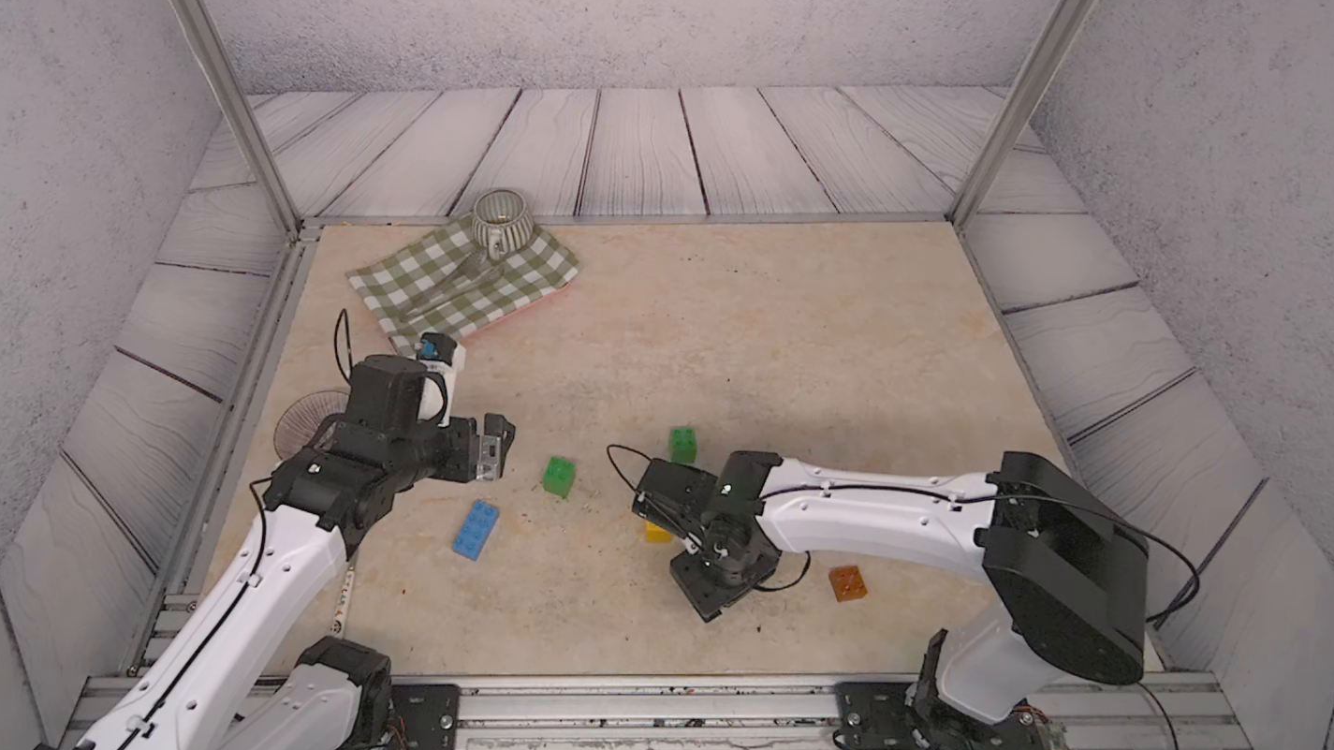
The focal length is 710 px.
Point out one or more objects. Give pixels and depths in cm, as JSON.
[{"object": "orange lego brick", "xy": [846, 582], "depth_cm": 82.7}, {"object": "aluminium base rail", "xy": [1140, 738], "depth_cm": 74.2}, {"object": "green lego brick loose", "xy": [558, 474], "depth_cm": 90.0}, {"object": "striped ceramic cup", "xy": [503, 225], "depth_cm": 113.1}]
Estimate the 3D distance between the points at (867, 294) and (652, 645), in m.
0.634
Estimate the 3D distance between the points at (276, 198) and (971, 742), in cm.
117.8
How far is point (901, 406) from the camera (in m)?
1.000
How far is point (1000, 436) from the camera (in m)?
0.966
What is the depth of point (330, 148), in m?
1.159
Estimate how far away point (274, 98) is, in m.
1.083
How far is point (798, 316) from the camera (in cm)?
110.4
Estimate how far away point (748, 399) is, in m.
1.011
